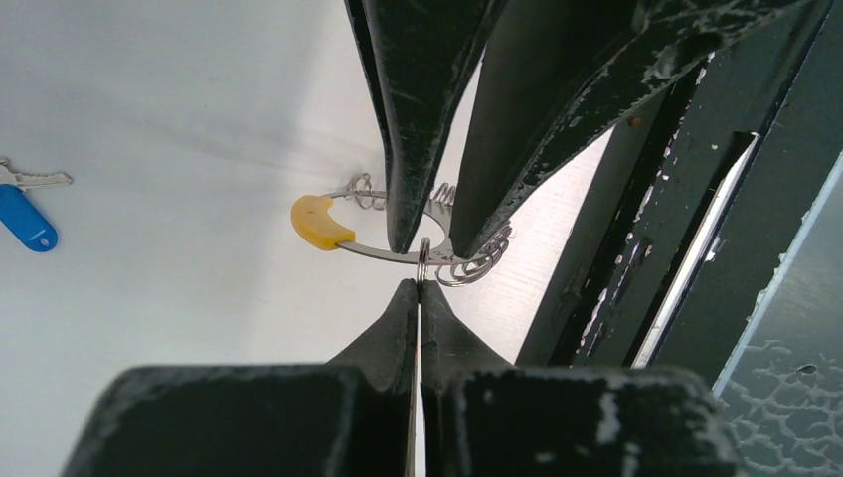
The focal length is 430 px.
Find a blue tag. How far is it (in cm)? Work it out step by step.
Location: (22, 218)
Opposite edges: (10, 230), (35, 209)
Span in pixels = sqrt((35 - 10)^2 + (230 - 209)^2) = 33 px
Actual span ≈ 2.1 cm
Distance = focal length * actual span / span in pixels = 430 * 2.1 / 33 = 27.4 cm
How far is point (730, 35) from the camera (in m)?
0.06
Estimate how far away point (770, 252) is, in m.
0.31
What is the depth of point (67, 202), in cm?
27.6
